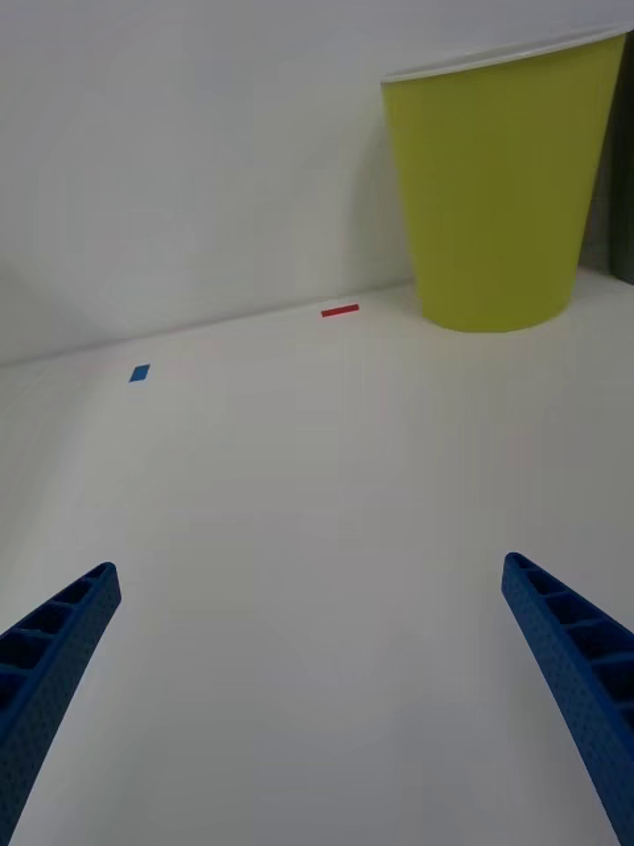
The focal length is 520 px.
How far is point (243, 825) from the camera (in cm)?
21.6
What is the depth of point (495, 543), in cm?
31.0
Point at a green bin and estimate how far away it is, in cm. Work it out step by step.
Pixel: (502, 185)
Edge pixels: (503, 61), (550, 319)
Size in pixels = sqrt((550 - 503)^2 + (319 - 61)^2) = 262 px
True size: about 23.6 cm
Distance from the camera = focal length * true size / size in pixels = 520 * 23.6 / 262 = 46.8 cm
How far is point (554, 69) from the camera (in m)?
0.374
